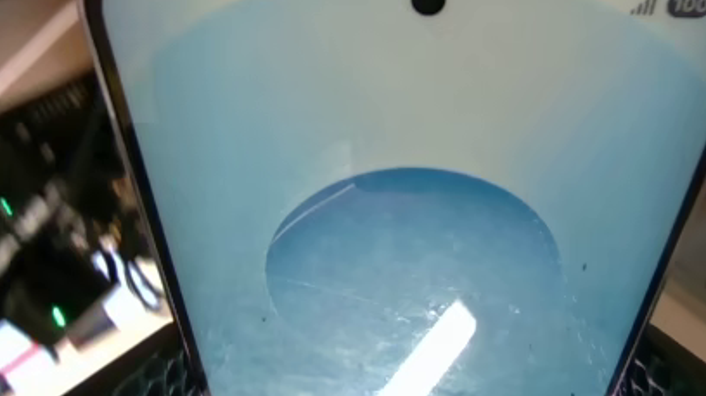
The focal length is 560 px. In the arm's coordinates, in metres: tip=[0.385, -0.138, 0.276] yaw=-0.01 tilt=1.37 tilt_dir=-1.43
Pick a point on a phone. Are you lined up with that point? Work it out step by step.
Phone: at (423, 104)
Spot straight below the gripper: (396, 357)
Offset right in the image ≈ 0.029 m
Offset up in the image ≈ 0.019 m
Image right, in the arm's axes = (cos(yaw), sin(yaw)) = (cos(-0.01), sin(-0.01)) = (1.000, -0.010)
Image up, in the arm's axes = (-sin(yaw), cos(yaw)) = (0.010, 1.000)
Move = offset right · image right + offset up · image up = 0.029 · (1.000, -0.010) + 0.019 · (0.010, 1.000) = (0.029, 0.019) m
New position = tip + move = (0.385, -0.138) + (0.029, 0.019) = (0.414, -0.119) m
Length of the move = √(0.029² + 0.019²) = 0.035 m
Lined up (within 0.02 m)? 0.035 ≥ 0.02, so no
